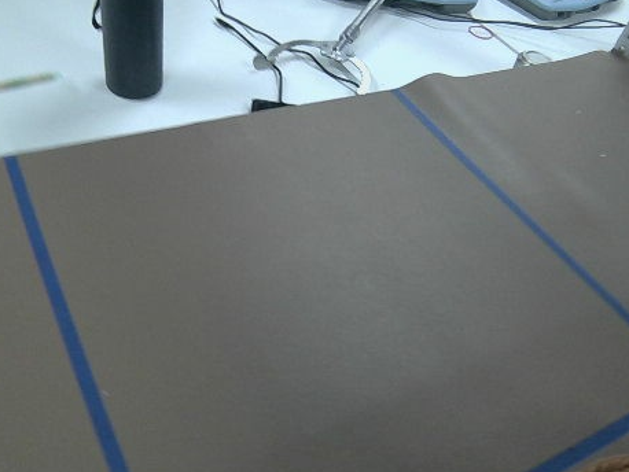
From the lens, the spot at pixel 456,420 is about 42.7cm away.
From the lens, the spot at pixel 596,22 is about 118.6cm away.
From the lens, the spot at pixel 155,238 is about 47.7cm away.
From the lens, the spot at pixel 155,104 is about 75.1cm away.
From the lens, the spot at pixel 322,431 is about 40.0cm away.
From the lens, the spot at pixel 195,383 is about 40.3cm away.
